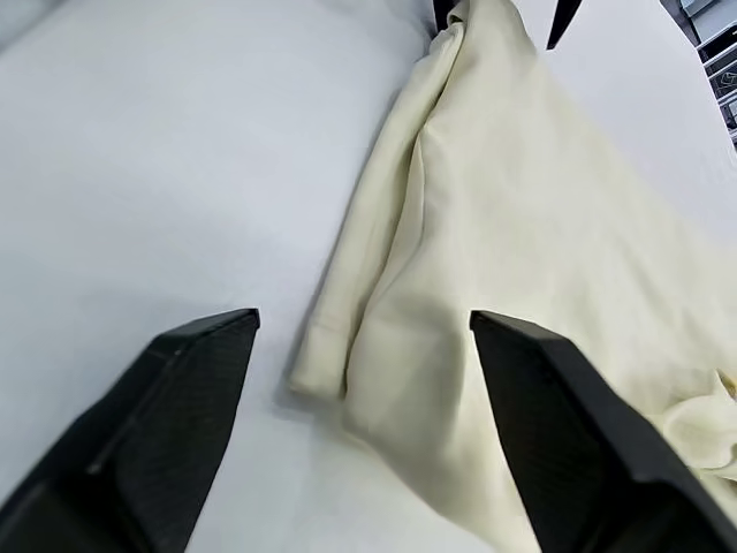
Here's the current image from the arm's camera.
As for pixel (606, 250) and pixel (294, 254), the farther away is pixel (606, 250).
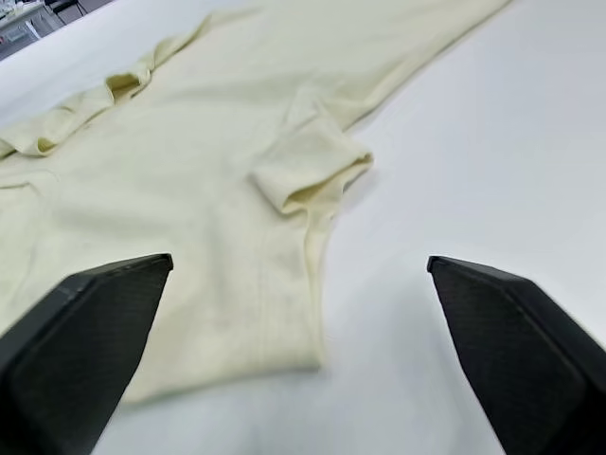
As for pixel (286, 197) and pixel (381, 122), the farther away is pixel (381, 122).
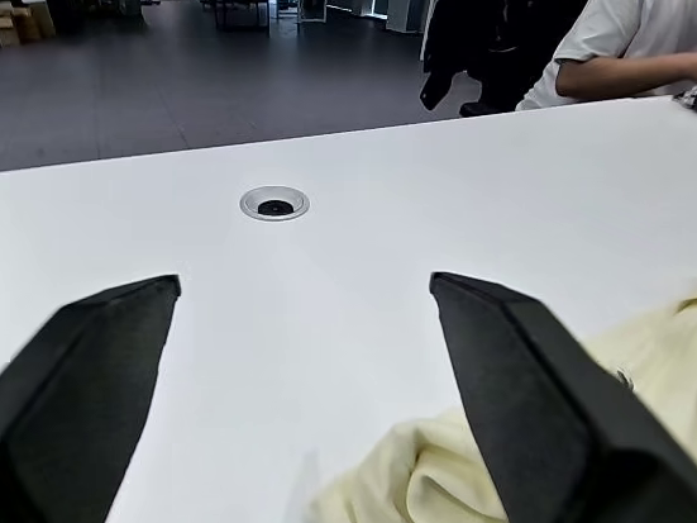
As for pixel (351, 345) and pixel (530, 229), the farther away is pixel (530, 229).
